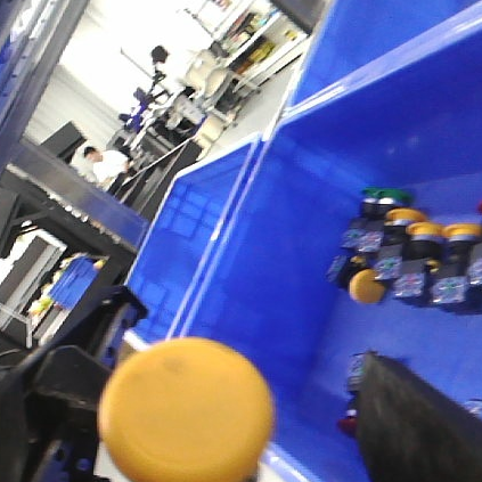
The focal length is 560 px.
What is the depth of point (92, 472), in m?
0.22
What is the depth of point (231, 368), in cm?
12.7
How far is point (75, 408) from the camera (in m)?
0.20
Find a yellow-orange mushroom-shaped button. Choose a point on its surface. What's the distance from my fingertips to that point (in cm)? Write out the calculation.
Where the fingertips would meet: at (194, 405), depth: about 11.7 cm
Yellow-orange mushroom-shaped button: at (187, 413), depth: about 11.9 cm
Forward = object depth - fingertip depth = 11.9 - 11.7 = 0.2 cm
Right of the fingertips: about -0.1 cm
Down from the fingertips: about 0.2 cm
Total distance = sqrt(forward^2 + right^2 + down^2) = sqrt(0.2^2 + (-0.1)^2 + 0.2^2) = 0.3 cm
